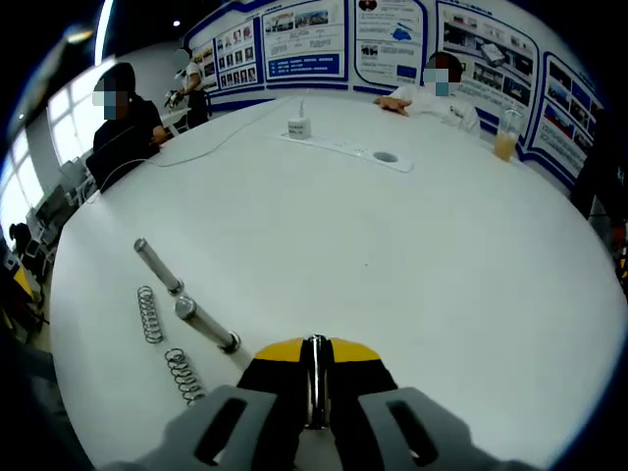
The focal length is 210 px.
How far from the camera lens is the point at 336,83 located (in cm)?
171.4

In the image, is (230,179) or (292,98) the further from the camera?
(292,98)

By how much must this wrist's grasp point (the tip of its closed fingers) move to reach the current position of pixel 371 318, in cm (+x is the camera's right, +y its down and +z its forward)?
(3.3, -0.9, 0.6)

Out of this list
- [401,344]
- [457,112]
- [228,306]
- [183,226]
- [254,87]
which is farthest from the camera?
[254,87]

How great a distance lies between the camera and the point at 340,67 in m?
1.53

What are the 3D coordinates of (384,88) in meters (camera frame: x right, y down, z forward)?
(0.635, -1.468, 1.498)

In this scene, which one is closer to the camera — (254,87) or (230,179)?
(230,179)

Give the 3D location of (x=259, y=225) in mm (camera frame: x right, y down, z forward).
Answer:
(-57, -17, 198)

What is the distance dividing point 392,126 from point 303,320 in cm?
54.2

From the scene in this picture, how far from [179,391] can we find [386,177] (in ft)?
1.05

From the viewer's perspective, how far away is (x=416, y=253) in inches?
6.70

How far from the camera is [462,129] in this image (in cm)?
74.3

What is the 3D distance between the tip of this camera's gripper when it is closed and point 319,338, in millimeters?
7

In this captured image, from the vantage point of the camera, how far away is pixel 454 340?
0.11 meters

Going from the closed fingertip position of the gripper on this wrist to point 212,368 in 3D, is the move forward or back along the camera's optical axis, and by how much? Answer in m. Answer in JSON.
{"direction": "back", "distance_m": 0.020}

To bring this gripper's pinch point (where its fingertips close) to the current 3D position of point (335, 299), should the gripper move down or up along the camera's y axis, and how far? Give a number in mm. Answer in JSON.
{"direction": "up", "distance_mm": 21}

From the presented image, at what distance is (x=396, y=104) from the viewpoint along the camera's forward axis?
0.60m

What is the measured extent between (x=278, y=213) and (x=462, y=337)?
20.3 centimetres

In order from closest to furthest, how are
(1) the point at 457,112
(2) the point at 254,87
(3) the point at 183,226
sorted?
(3) the point at 183,226 → (1) the point at 457,112 → (2) the point at 254,87

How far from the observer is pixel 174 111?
151.8 centimetres

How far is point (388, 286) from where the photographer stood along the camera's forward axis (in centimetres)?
14.9

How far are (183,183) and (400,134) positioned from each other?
1.528ft

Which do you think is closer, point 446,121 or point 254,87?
point 446,121

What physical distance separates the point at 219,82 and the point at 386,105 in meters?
3.48

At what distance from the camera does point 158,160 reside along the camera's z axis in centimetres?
38.4

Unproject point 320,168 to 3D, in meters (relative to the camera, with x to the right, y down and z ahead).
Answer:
(0.004, -0.104, 0.278)

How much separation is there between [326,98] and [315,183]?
81.9 cm
